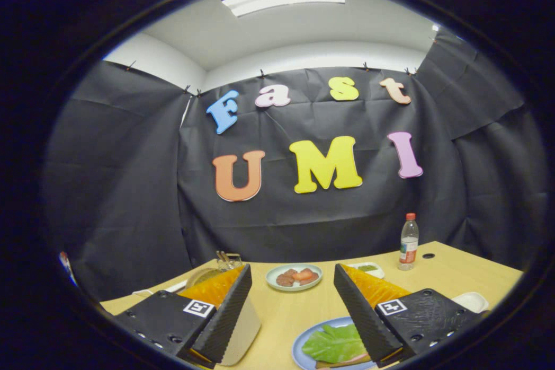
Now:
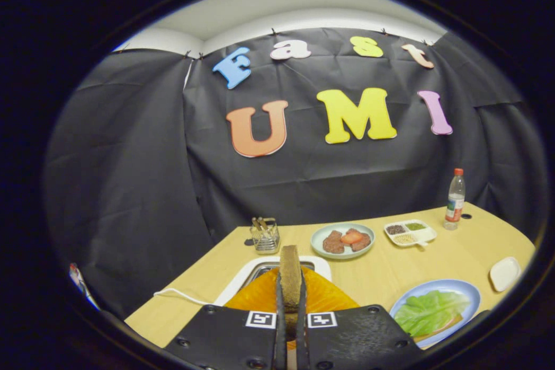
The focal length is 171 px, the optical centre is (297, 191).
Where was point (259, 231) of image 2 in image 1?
[224, 263]
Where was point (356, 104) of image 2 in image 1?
[324, 154]
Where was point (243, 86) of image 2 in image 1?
[229, 133]
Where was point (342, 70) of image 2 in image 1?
[316, 118]
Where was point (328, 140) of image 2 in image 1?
[296, 190]
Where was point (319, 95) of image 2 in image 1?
[292, 146]
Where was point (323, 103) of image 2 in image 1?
[295, 154]
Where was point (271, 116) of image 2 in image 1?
[250, 165]
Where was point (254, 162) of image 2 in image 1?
[232, 206]
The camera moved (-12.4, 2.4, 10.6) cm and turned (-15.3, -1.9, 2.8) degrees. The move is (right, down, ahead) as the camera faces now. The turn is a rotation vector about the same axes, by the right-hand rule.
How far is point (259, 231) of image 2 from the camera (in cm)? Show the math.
Same point in image 1: (224, 263)
Lens distortion: too large to triangulate
Depth by eye ~ 49.6 cm
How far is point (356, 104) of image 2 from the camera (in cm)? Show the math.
Same point in image 1: (324, 154)
Lens distortion: too large to triangulate
Depth by eye ~ 67.8 cm
